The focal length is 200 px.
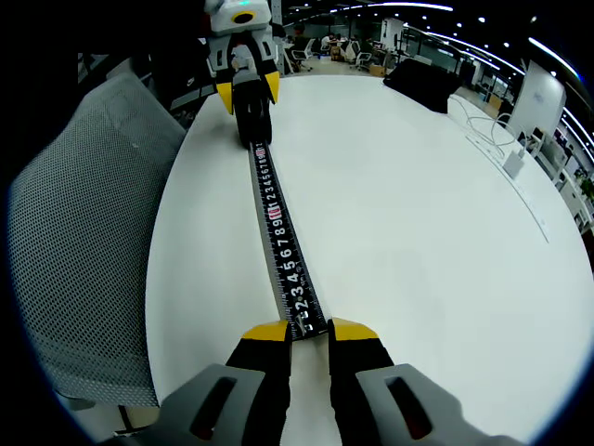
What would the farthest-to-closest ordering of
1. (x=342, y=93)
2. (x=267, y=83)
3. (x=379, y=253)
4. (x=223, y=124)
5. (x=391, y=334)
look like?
(x=342, y=93) → (x=223, y=124) → (x=267, y=83) → (x=379, y=253) → (x=391, y=334)

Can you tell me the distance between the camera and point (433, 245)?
0.516ft

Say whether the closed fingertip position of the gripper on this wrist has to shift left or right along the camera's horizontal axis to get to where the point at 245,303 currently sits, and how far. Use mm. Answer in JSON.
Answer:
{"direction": "left", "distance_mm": 47}

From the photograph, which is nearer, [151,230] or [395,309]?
[395,309]

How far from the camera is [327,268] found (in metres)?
0.15

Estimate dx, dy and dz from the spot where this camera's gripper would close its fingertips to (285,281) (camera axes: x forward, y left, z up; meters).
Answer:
(0.009, 0.017, 0.025)

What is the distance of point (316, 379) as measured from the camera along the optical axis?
0.10 metres

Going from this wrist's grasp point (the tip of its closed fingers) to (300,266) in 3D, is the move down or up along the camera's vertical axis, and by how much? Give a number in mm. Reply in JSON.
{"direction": "up", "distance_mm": 35}

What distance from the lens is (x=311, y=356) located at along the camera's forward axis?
0.11m

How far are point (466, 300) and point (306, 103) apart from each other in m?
0.41

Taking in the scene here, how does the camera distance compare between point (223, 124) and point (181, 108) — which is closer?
point (223, 124)

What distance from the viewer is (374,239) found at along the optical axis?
0.16m

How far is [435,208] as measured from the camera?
182 millimetres

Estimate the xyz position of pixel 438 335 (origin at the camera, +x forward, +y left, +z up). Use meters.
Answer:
(0.112, -0.107, -0.085)

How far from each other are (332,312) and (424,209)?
144mm

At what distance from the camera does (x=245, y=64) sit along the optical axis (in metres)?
0.86

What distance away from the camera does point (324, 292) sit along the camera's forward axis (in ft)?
0.46

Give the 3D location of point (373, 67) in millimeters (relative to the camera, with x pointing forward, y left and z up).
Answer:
(3009, -1507, 3483)

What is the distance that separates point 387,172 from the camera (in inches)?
8.41

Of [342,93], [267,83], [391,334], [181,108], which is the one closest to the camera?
[391,334]

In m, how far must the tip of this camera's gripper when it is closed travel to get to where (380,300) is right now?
0.05

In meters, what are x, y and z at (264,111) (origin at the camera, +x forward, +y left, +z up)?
(0.211, 0.049, 0.146)

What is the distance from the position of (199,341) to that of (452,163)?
382 mm

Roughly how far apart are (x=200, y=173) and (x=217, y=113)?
0.714ft

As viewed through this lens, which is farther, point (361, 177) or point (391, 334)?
point (361, 177)

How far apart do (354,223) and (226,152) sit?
196mm

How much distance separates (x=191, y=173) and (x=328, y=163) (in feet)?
0.58
